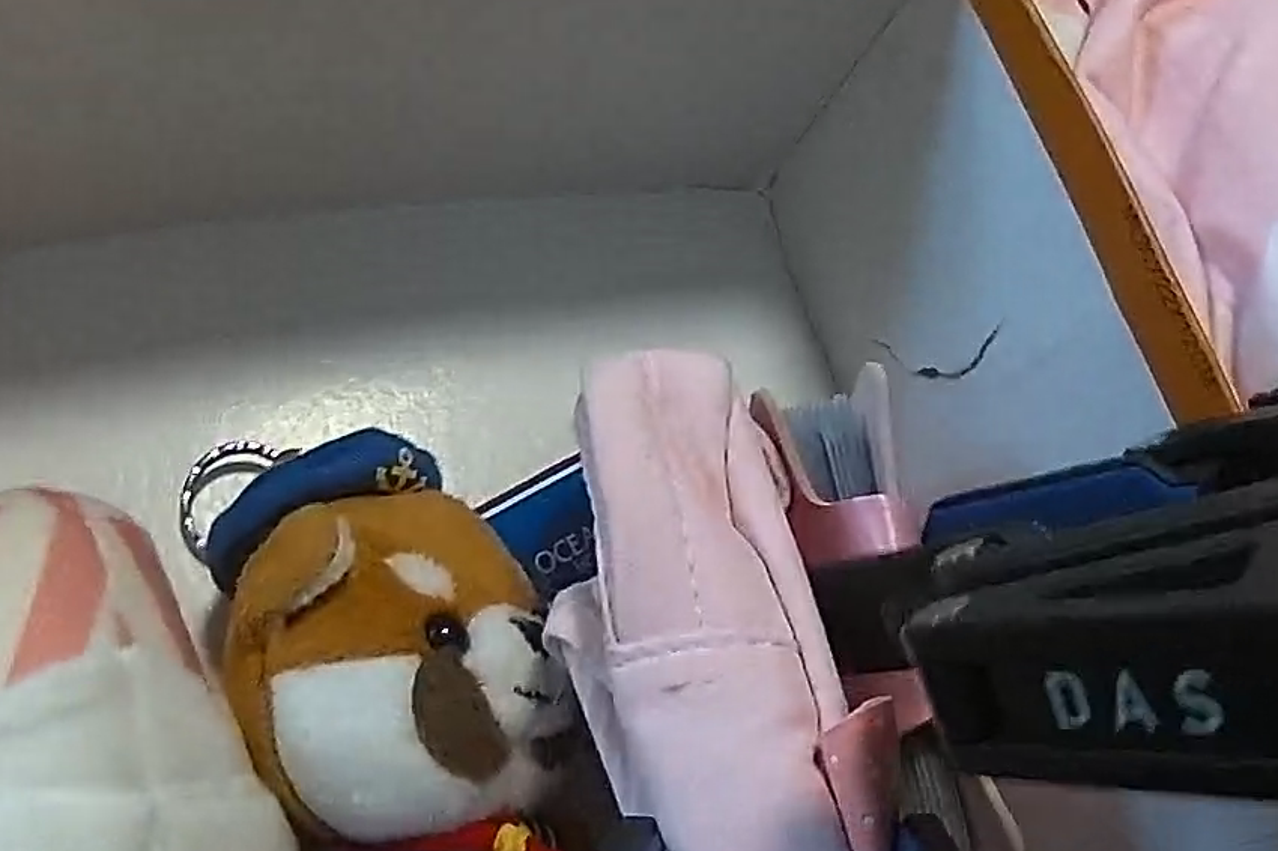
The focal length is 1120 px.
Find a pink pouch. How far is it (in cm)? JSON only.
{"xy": [737, 687], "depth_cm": 16.1}
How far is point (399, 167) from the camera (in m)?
0.247
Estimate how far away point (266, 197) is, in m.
0.236
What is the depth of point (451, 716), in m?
0.173
